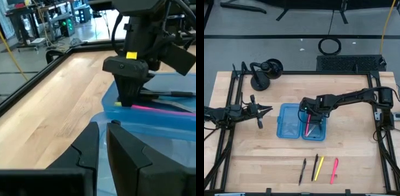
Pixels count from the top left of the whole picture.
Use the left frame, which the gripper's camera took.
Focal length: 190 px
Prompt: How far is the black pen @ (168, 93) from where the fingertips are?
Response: Close to 29.8cm.

